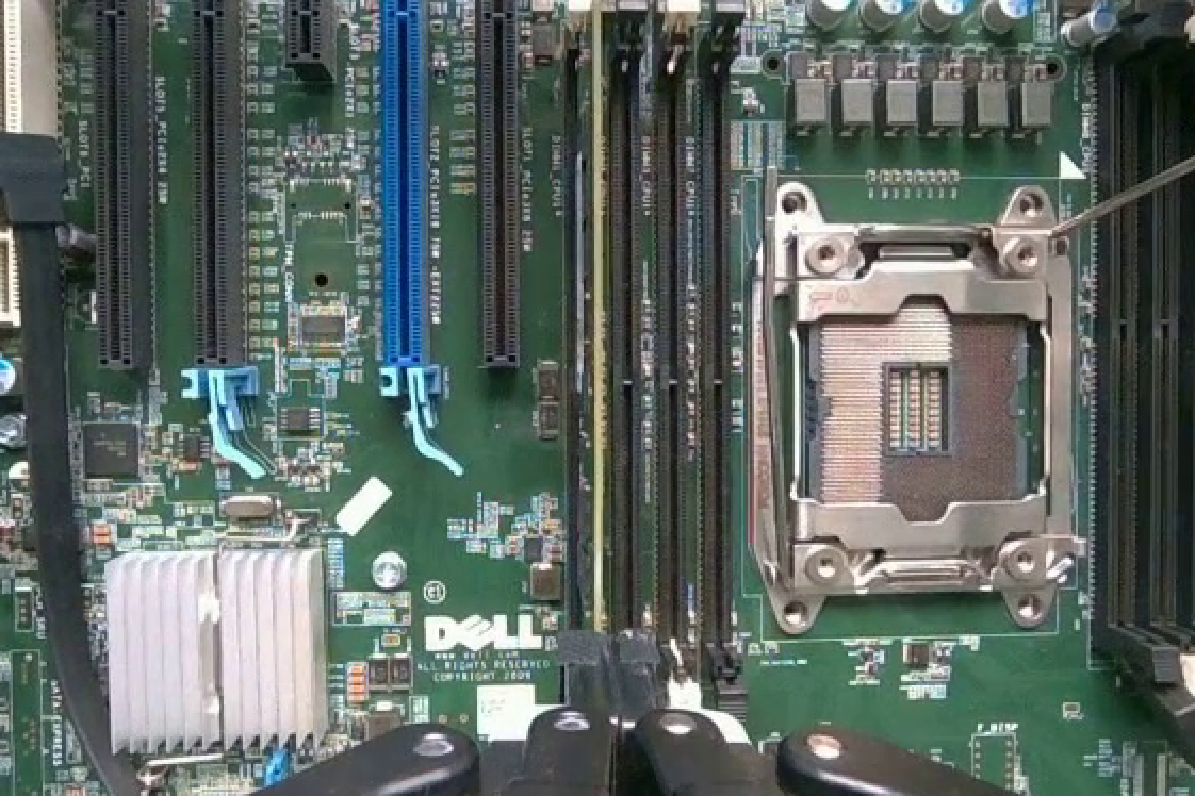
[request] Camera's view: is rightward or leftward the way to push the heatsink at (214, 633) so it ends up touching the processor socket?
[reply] rightward
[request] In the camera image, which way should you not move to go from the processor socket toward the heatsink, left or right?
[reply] right
